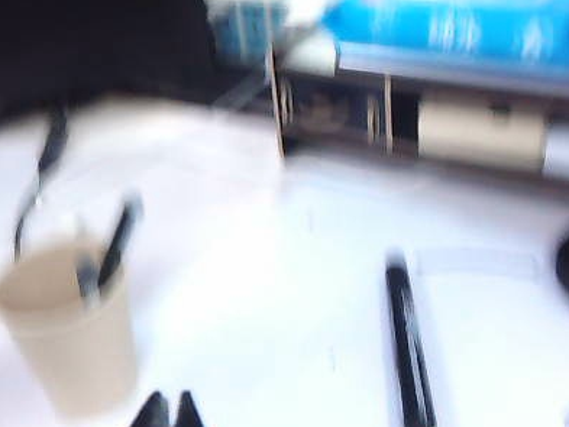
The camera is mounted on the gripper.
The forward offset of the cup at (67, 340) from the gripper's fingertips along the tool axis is 16.8 cm.
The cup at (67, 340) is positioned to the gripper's left.
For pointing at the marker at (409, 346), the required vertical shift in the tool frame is down.
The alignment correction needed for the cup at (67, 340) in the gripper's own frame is 8.0 cm left and 17.6 cm down.
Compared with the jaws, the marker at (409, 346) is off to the right.
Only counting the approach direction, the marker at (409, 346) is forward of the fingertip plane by 20.5 cm.
